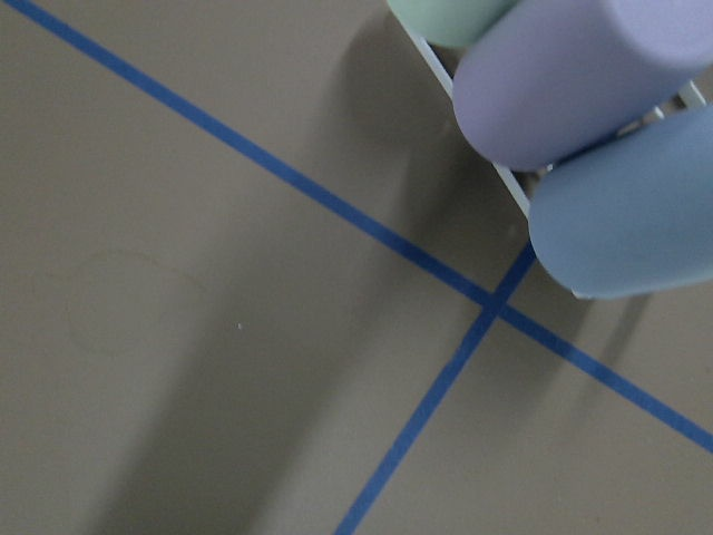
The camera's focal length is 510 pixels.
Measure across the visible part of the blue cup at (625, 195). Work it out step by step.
Real span ≈ 6.7 cm
Edge pixels: (615, 140), (643, 293)
Span in pixels = √((643 - 615)² + (293 - 140)²) = 156 px
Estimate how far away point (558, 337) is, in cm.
31.7
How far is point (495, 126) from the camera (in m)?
0.241
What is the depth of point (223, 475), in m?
0.312
